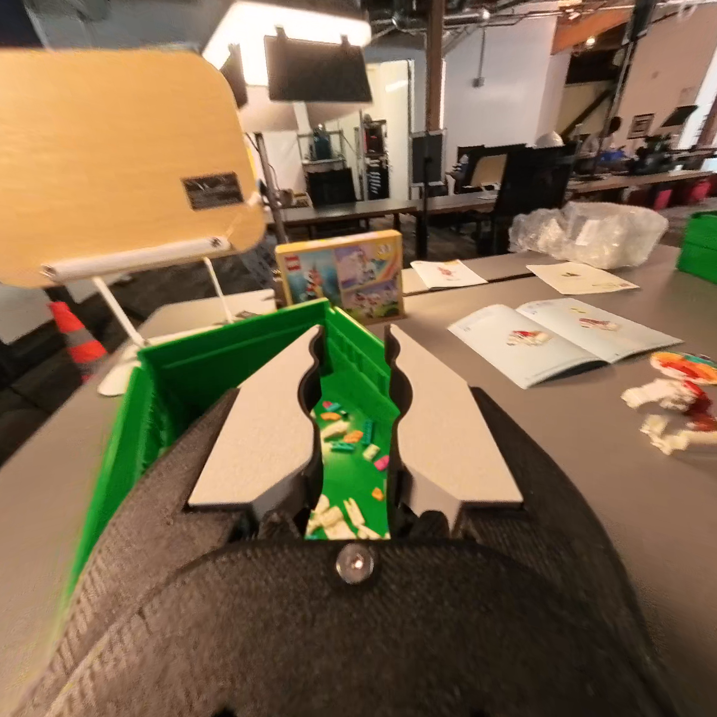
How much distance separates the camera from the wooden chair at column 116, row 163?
About 375 mm
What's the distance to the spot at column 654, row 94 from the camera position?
About 4892 mm
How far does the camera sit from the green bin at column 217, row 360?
About 339 mm
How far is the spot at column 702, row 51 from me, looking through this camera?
About 4397 mm
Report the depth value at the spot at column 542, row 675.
About 39 mm
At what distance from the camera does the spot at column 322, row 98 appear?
About 447 mm
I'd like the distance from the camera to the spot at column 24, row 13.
About 1356 mm
